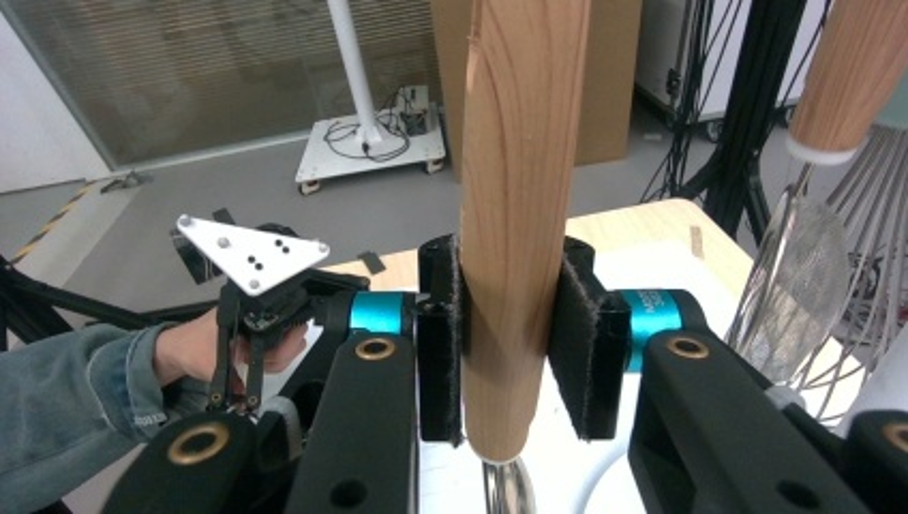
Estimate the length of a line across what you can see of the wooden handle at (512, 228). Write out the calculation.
Real size ≈ 1.8 cm
Edges: (462, 224), (562, 233)
Size in the image = √((562 - 462)² + (233 - 224)²) = 100 px
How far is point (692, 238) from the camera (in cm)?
58.0
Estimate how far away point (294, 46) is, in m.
2.320
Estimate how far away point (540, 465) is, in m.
0.372
